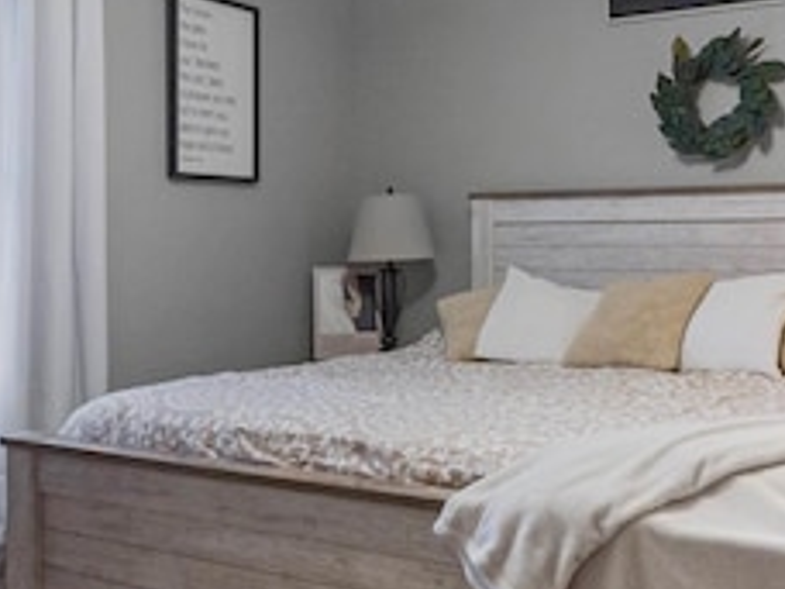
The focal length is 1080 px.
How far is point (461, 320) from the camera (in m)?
3.816
